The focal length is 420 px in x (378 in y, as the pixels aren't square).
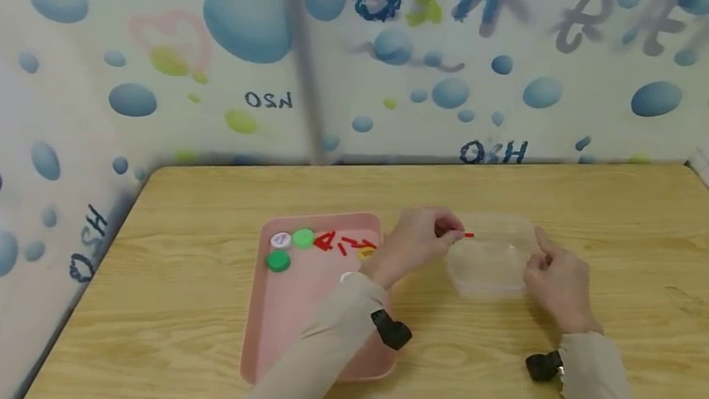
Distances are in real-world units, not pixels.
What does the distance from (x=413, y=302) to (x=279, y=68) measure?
0.43m

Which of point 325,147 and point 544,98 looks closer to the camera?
point 544,98

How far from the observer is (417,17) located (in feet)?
1.90

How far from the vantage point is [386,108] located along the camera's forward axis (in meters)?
0.70

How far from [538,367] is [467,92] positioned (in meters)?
0.45

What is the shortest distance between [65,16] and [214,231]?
382 millimetres

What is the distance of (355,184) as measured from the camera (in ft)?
2.49

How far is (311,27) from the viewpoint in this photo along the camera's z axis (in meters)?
0.57

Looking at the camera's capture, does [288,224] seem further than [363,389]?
Yes

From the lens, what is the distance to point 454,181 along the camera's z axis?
0.75 m

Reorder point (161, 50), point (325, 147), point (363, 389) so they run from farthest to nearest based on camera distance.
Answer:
point (325, 147)
point (161, 50)
point (363, 389)

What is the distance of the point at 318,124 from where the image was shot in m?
0.73

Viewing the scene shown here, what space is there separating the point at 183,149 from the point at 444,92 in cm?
47.5

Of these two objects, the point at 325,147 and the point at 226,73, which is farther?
the point at 325,147

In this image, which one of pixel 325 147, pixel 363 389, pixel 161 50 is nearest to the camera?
pixel 363 389

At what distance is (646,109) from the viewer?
2.106ft

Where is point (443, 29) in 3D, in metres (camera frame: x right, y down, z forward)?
(0.128, -0.272, 0.588)

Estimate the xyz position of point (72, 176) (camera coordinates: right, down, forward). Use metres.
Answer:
(-0.410, -0.037, 0.627)

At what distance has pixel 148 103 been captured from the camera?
693mm

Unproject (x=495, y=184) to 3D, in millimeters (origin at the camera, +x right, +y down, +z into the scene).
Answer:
(252, -30, 732)

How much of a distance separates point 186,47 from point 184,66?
0.119 feet

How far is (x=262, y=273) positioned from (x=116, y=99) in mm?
388

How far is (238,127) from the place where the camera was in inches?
28.77
